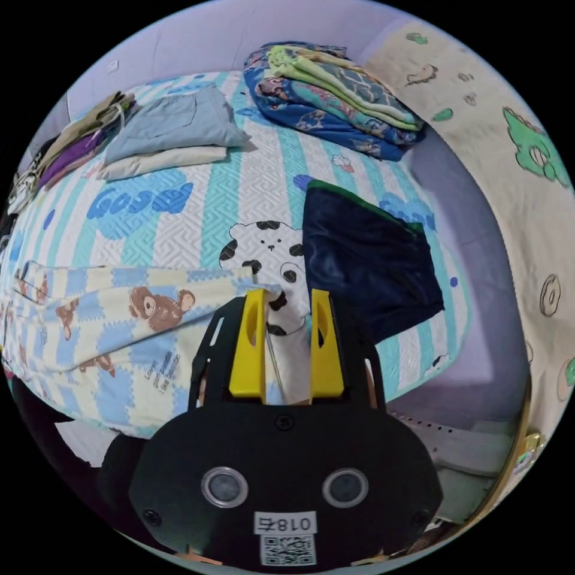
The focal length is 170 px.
**Question:** Which is the far one, the spot at pixel [302, 315] or the spot at pixel [243, 440]? Answer in JSON.
**Answer:** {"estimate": "spot at pixel [302, 315]"}

**Question:** For my depth test, please say which of the spot at pixel [389, 181] and the spot at pixel [312, 195] is the farther object. Answer in JSON.
**Answer:** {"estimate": "spot at pixel [389, 181]"}

**Question:** Find the depth of the spot at pixel [172, 191]. In metres, please. Answer in JSON.
**Answer:** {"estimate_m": 0.247}

**Question:** Give me the range from the camera to the spot at pixel [141, 233]. In metres, please. Answer in JSON.
**Answer:** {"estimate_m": 0.215}

